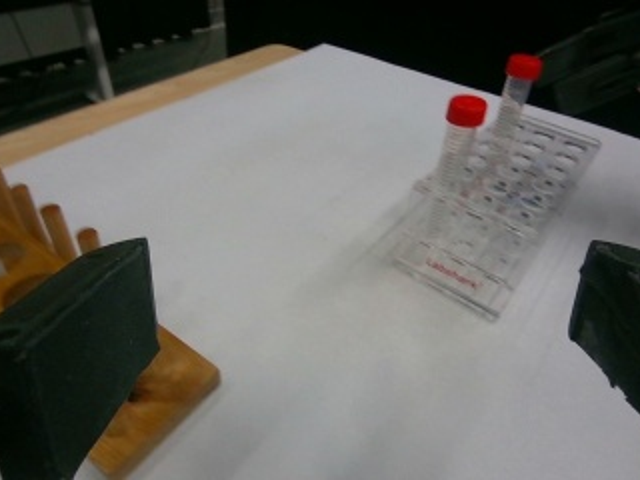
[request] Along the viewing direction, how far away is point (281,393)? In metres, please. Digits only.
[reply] 0.237
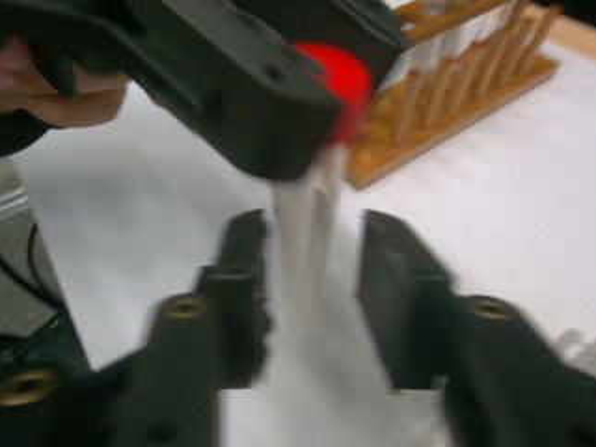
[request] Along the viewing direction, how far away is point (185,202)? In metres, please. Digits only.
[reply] 0.292
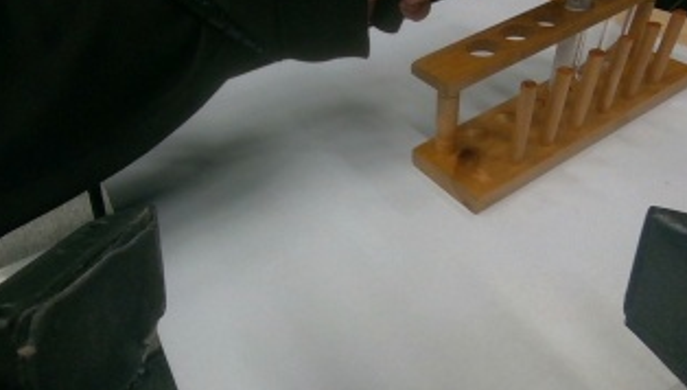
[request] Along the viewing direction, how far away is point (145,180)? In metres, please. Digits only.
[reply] 0.380
